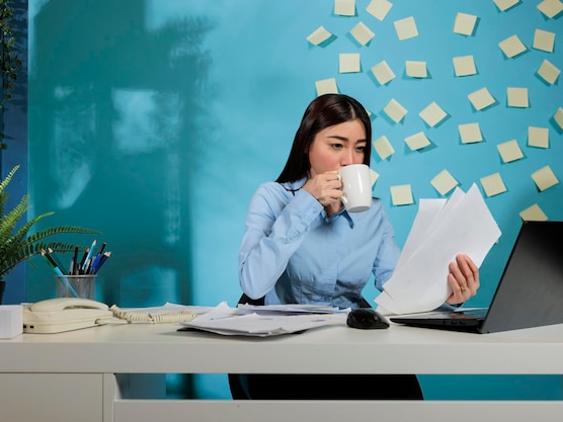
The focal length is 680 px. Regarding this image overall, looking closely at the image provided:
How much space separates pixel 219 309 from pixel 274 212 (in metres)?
0.43

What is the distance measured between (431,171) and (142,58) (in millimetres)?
1086

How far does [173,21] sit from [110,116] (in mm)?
400

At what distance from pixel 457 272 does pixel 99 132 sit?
1585 mm

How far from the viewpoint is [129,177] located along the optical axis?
2.39 meters

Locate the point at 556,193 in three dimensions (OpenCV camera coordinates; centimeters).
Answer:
(94, -6, 234)

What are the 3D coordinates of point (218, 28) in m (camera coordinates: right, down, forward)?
(-0.22, -0.64, 2.39)

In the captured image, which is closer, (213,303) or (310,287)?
(310,287)

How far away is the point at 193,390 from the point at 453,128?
1267mm

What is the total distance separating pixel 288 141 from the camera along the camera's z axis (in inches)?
93.2

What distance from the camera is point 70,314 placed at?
1.06 m

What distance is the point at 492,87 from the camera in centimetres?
236

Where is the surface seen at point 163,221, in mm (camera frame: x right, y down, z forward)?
(-411, 35, 2378)

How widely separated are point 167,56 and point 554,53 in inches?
52.8

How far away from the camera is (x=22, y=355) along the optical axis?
36.0 inches

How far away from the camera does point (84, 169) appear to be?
239 cm

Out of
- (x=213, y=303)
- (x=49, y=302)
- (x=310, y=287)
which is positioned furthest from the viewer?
(x=213, y=303)

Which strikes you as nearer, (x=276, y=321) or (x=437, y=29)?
(x=276, y=321)

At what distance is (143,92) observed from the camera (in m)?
2.40

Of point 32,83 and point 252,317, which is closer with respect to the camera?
point 252,317

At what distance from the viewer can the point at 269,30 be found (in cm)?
238

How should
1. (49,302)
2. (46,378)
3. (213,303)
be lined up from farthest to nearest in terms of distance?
(213,303) > (49,302) > (46,378)

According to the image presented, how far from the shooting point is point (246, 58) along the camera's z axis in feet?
7.80
